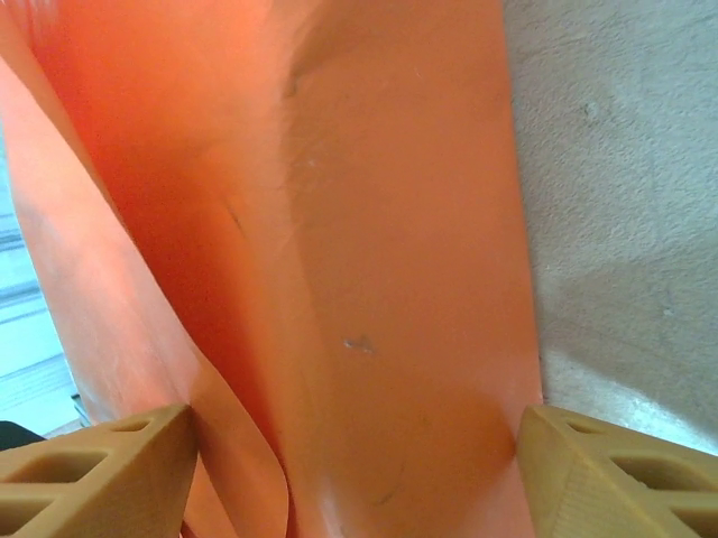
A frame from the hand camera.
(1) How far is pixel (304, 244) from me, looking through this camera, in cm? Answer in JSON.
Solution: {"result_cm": 7.2}
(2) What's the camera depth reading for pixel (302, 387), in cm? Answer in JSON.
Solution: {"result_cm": 7.6}
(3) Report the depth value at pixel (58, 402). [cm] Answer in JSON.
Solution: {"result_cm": 65.6}
